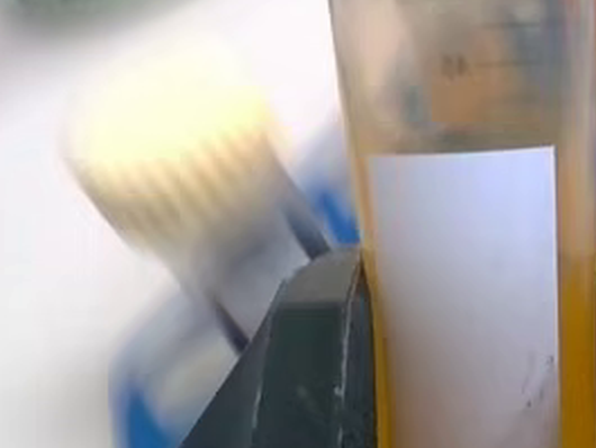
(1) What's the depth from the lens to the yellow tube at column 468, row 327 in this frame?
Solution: ~8.0 centimetres
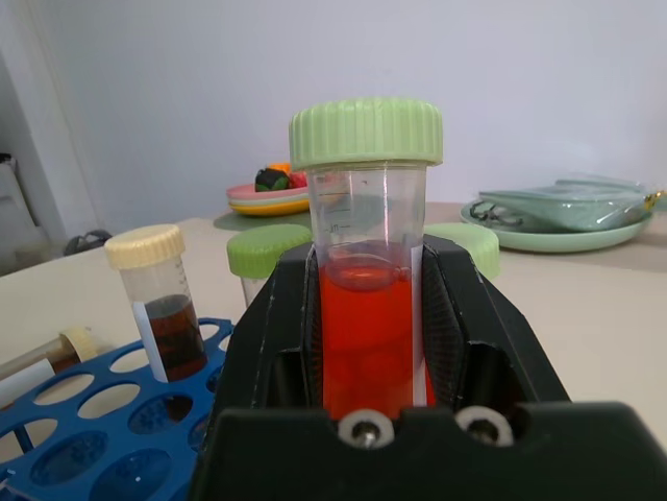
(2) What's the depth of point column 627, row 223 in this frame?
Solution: ~44.6 centimetres
